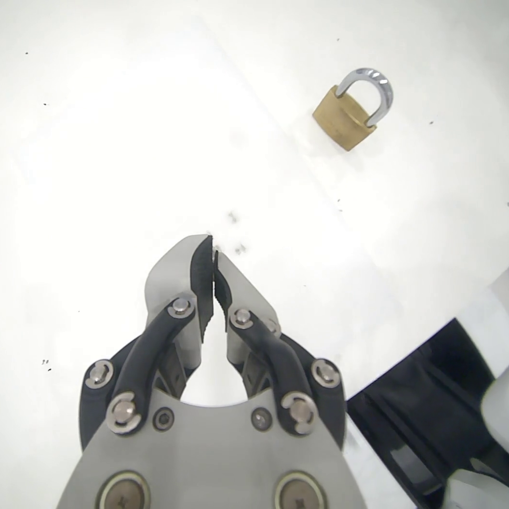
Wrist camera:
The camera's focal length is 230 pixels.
Operator: Is the strip of image to the left of the silver shackle narrower than the strip to its right?
Robot: no
Operator: If you counted objects on each side of the photo's vertical midline, which side's count, left or right, would include the silver shackle?
Robot: right
Operator: Which half of the photo would you search to find the brass padlock, left or right?
Robot: right
